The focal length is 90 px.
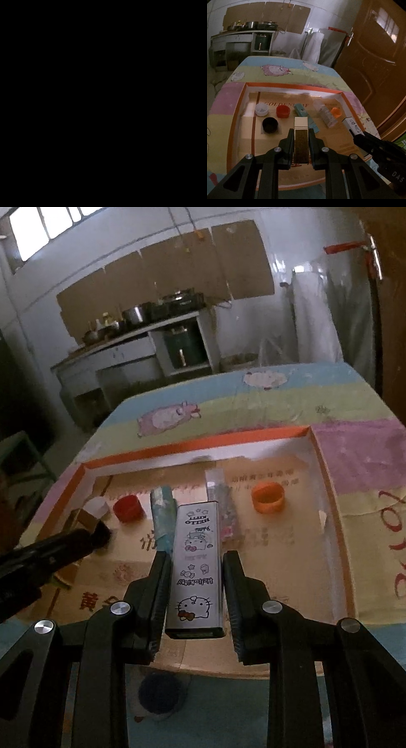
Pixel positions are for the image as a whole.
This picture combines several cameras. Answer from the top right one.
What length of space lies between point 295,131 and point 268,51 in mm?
1617

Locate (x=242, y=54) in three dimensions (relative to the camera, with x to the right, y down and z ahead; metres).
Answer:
(-1.171, -0.884, 1.301)

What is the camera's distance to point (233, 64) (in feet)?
4.022

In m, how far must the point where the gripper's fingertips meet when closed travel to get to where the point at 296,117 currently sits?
0.022

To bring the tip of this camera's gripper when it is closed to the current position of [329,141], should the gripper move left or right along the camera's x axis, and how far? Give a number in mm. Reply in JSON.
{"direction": "right", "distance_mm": 58}

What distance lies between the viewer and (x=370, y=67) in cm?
58.1

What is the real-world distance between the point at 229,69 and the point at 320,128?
189.2 centimetres

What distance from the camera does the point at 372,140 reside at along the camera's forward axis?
10.9 centimetres

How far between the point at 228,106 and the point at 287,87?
6.40 inches

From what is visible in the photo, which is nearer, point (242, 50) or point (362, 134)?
point (362, 134)

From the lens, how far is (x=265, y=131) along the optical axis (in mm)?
157

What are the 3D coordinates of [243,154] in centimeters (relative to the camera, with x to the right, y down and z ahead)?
(-10.7, 9.2, 11.3)

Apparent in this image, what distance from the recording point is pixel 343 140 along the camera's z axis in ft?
0.663

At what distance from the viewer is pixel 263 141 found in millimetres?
145

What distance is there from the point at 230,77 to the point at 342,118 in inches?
15.68

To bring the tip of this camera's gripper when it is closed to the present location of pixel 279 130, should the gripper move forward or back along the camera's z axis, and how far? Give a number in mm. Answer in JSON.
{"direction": "forward", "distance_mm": 45}

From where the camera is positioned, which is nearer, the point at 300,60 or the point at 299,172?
the point at 299,172

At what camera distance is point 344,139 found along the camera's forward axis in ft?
0.670

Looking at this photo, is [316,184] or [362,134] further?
[362,134]

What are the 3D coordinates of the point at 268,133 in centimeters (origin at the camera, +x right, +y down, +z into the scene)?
(-7.2, 6.3, 15.9)

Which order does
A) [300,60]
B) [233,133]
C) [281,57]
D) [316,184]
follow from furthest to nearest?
[300,60], [281,57], [233,133], [316,184]

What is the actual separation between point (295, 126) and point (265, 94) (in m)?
0.160

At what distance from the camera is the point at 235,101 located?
0.608ft

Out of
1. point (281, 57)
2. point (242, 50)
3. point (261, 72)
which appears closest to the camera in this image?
point (261, 72)

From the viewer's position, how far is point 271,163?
0.056 m

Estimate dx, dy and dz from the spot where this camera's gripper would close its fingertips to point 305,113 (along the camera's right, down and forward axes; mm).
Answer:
(3, -14, 80)

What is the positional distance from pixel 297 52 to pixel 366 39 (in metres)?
0.880
